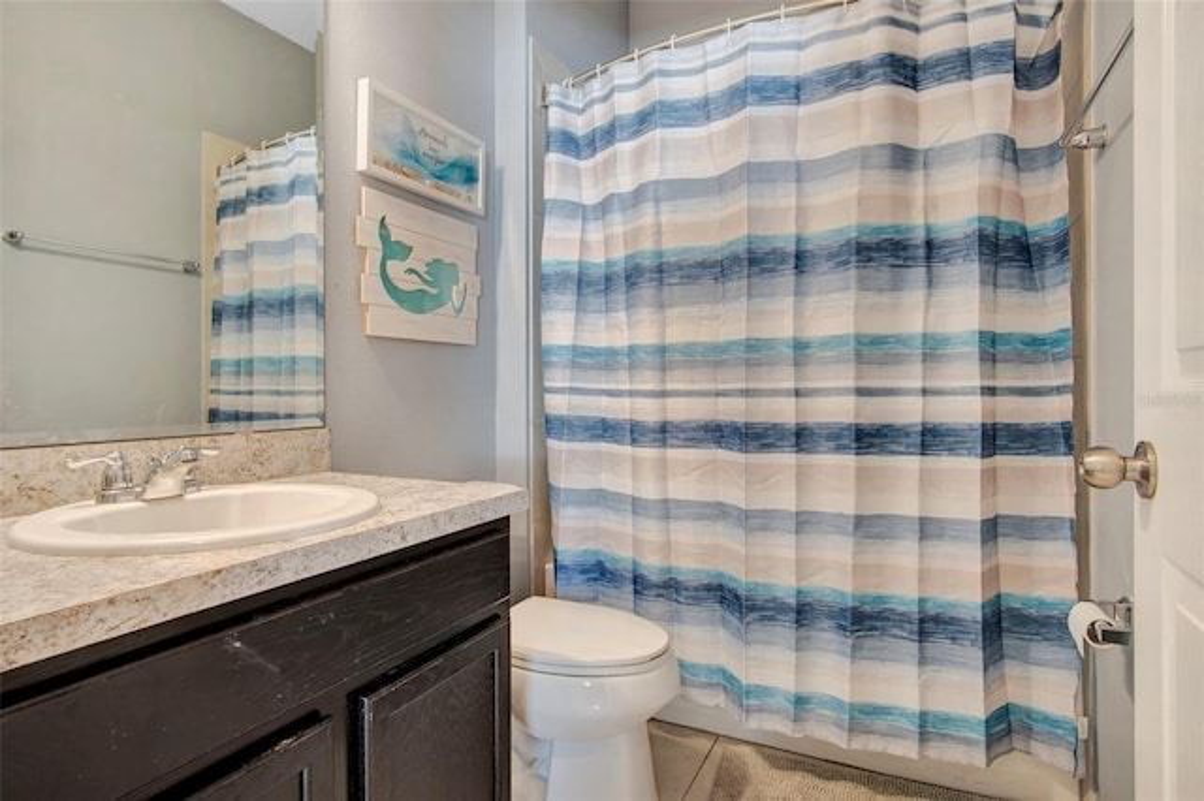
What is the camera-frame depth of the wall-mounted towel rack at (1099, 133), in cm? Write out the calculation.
Edge pixels: (1133, 23), (1061, 146)
Physical size across the line of sight ≈ 29.9 cm
Size in pixels = √((1133 − 1061)² + (146 − 23)²) = 143 px
Focal length ≈ 570 px
Depth = focal length × physical size ÷ size in pixels = 570 × 29.9 ÷ 143 = 119.2 cm
